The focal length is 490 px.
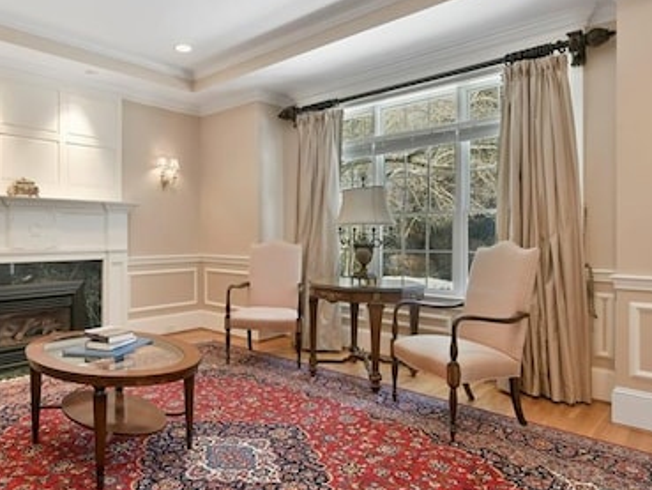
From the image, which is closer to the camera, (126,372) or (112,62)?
(126,372)

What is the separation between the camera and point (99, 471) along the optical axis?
6.74 feet

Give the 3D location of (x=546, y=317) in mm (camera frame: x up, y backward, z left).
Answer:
(-497, -3595, -1485)

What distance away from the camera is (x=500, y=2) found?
134 inches

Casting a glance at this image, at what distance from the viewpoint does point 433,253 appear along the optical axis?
4460 millimetres

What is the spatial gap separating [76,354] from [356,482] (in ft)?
4.94

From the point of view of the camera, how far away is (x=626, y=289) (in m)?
3.18

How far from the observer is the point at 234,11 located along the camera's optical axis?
3.79 metres

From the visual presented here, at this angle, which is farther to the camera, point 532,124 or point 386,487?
point 532,124

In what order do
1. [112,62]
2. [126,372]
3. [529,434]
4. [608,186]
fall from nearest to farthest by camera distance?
1. [126,372]
2. [529,434]
3. [608,186]
4. [112,62]

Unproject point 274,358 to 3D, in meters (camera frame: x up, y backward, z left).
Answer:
(-1.02, -4.41, 0.48)

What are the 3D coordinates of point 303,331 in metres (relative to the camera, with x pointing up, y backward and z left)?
(-0.82, -4.67, 0.24)

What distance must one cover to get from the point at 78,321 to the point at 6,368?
749 mm

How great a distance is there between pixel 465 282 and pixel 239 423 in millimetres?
2278

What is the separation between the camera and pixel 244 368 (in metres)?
3.99

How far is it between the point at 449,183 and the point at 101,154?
3335mm

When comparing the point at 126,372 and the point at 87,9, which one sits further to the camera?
the point at 87,9

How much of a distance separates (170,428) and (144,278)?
9.14 ft

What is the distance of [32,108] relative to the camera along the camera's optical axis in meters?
4.19

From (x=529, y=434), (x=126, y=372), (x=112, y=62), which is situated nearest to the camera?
(x=126, y=372)

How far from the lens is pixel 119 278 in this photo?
4.82 m

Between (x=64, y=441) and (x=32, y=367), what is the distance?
0.49m

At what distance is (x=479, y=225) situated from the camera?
421 cm
